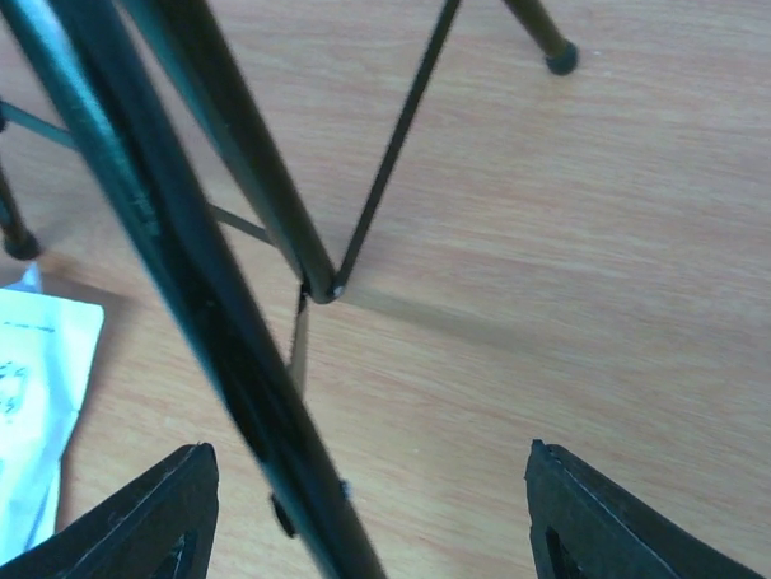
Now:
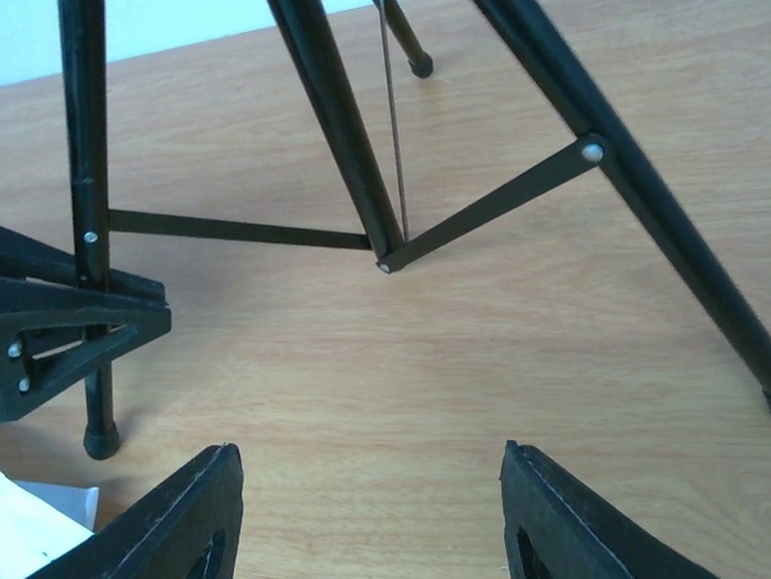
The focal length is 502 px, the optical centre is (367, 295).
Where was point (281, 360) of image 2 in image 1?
[323, 387]
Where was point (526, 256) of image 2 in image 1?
[651, 340]
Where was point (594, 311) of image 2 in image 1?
[724, 444]
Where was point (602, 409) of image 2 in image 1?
out of view
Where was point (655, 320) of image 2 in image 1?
out of view
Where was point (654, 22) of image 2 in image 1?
out of view
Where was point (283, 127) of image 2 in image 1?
[371, 60]
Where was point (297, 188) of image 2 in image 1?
[376, 154]
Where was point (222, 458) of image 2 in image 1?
on the gripper
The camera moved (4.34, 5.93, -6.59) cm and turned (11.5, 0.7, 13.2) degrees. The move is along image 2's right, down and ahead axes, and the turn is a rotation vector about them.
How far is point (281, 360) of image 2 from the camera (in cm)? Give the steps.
Same point in image 1: (323, 387)
Lens distortion: small
With the camera's turn undone = (323, 387) rotated by (-11.5, -0.7, -13.2) degrees = (350, 505)
Shift in y = 505 - 360 = 145 px
Pixels from centre = 505 - 295 = 210 px
Depth = (focal length * move down - pixels from centre * move ahead) / shift = (502 * 5.93 - 210 * (-6.59)) / 145 = (2976.86 - (-1383.9)) / 145 = 4360.76 / 145 = 30.1 cm
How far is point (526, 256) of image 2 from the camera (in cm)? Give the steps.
Same point in image 1: (651, 340)
Lens distortion: small
With the camera's turn undone = (651, 340) rotated by (-11.5, -0.7, -13.2) degrees = (665, 375)
Shift in x = 665 - 526 = 139 px
Pixels from centre = 665 - 367 = 298 px
Depth = (focal length * move right - pixels from centre * move ahead) / shift = (502 * 4.34 - 298 * (-6.59)) / 139 = (2178.68 - (-1963.82)) / 139 = 4142.5 / 139 = 29.8 cm
